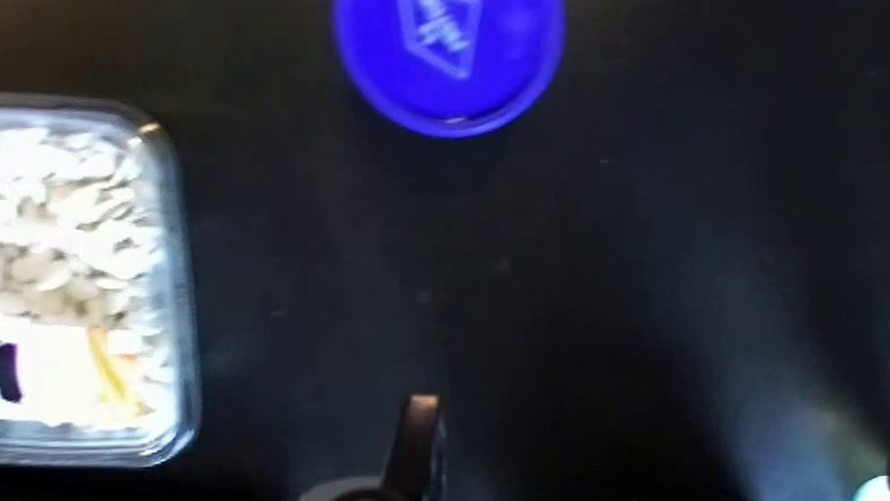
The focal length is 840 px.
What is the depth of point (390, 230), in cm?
47.8
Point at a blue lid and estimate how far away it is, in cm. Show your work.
Pixel: (449, 8)
Edges: (335, 22), (562, 22)
Span in pixels = 562 - 335 = 227 px
Actual span: about 11.2 cm
Depth = focal length * actual span / span in pixels = 840 * 11.2 / 227 = 41.4 cm
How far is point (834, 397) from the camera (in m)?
0.526
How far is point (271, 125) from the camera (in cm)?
45.7
